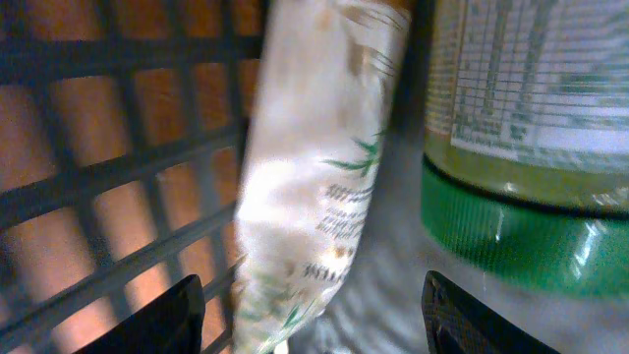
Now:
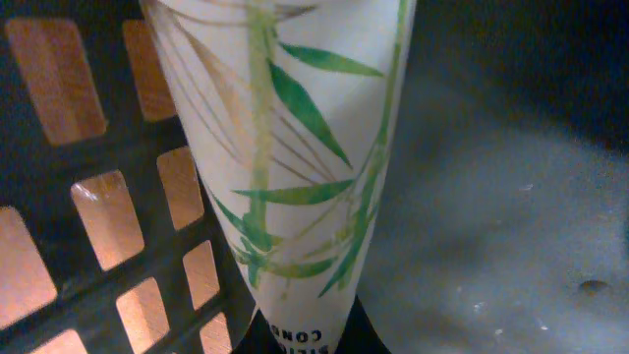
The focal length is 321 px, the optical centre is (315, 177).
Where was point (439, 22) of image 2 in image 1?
[423, 64]
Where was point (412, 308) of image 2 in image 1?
[407, 243]
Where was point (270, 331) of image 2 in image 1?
on the gripper
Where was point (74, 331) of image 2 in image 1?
[207, 237]
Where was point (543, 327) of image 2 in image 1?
hidden
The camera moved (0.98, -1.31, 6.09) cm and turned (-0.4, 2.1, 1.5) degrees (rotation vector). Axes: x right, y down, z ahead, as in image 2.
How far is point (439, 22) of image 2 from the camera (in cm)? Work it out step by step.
Same point in image 1: (423, 64)
Lens distortion: small
Corrected for the turn = (423, 64) rotated by (0.4, -2.1, -1.5) degrees = (407, 60)
Disparity in y = 60 - 22 = 38 px
Pixels from centre = 60 - 177 = -117 px
Depth = (focal length * move down - pixels from centre * move ahead) / disparity = (321 * (-1.31) - (-117) * 6.09) / 38 = (-420.51 - (-712.53)) / 38 = 292.02 / 38 = 7.7 cm
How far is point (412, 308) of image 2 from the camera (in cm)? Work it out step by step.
Same point in image 1: (407, 243)
Lens distortion: small
Corrected for the turn = (407, 243) rotated by (0.4, -2.1, -1.5) degrees = (396, 238)
Disparity in y = 238 - 308 = -70 px
Pixels from centre = 238 - 177 = 61 px
Depth = (focal length * move down - pixels from centre * move ahead) / disparity = (321 * (-1.31) - 61 * 6.09) / (-70) = (-420.51 - 371.49) / (-70) = -792 / (-70) = 11.3 cm
